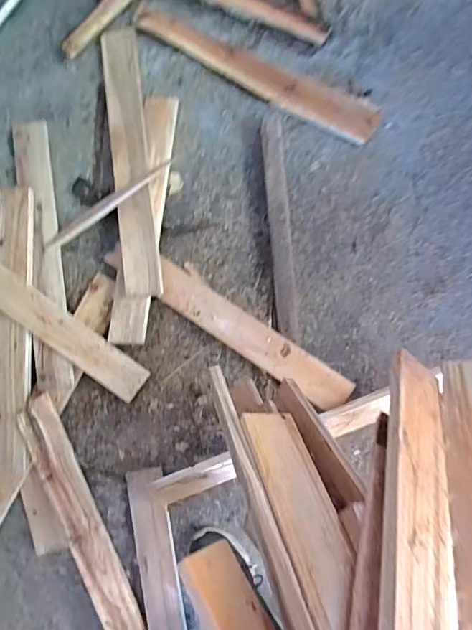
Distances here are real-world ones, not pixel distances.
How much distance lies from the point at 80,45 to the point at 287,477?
32.00 inches

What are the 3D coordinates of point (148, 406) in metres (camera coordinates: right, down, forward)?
(-0.158, 0.166, 0.818)

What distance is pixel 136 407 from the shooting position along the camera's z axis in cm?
81.9

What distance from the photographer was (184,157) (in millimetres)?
812

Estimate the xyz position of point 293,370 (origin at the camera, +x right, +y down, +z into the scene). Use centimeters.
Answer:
(9.4, 9.2, 74.5)

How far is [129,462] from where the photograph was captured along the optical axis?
807 mm

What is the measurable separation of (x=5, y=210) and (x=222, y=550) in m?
0.697

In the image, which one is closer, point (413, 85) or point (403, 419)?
point (403, 419)

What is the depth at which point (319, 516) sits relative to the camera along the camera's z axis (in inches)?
17.10

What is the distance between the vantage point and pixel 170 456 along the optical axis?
81.3 cm

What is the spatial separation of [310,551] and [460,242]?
592 millimetres

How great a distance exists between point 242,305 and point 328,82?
1.369 feet

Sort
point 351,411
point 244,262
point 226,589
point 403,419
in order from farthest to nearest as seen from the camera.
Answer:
point 244,262 → point 351,411 → point 403,419 → point 226,589

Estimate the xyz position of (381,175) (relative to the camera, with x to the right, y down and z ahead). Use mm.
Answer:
(254, -242, 785)

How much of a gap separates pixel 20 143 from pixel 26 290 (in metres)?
0.274

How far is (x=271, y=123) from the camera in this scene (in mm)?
761

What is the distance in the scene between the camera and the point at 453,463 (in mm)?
430

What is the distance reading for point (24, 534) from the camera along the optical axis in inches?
33.02

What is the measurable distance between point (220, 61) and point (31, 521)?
895mm

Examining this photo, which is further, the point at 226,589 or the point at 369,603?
the point at 226,589

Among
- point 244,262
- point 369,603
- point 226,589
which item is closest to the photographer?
point 369,603

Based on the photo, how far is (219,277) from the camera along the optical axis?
80.7 centimetres
